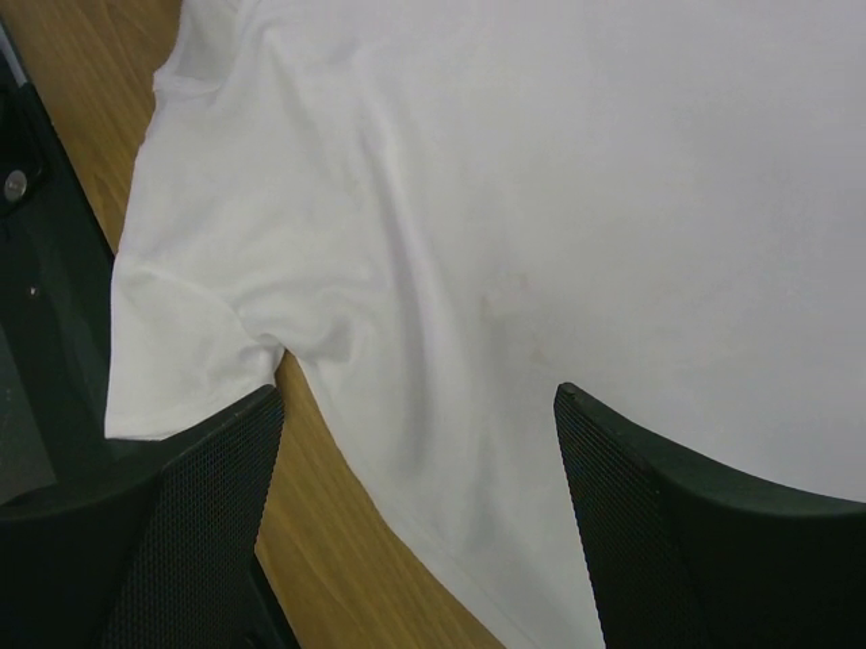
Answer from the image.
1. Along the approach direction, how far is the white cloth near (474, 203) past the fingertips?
About 0.167 m.
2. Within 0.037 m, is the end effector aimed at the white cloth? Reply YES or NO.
NO.
